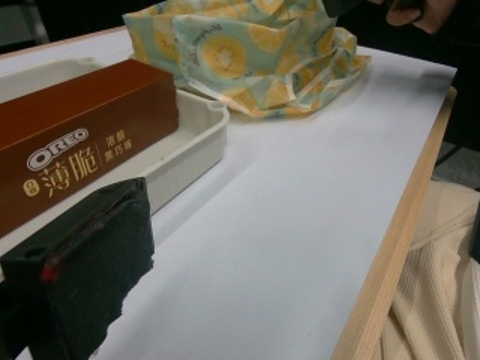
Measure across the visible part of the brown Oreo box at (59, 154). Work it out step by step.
Physical span ≈ 7.0 cm
Opposite edges: (24, 96), (80, 188)
Apparent span = √((80 − 24)² + (188 − 96)²) = 108 px
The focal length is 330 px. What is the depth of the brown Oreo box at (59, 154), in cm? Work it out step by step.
Distance = focal length × physical span ÷ apparent span = 330 × 7.0 ÷ 108 = 21.4 cm
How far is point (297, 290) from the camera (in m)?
0.189
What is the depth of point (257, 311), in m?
0.177
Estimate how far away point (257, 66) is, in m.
0.339
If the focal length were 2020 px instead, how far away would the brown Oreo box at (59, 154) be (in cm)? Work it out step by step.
Distance = focal length × physical span ÷ apparent span = 2020 × 7.0 ÷ 108 = 130.9 cm
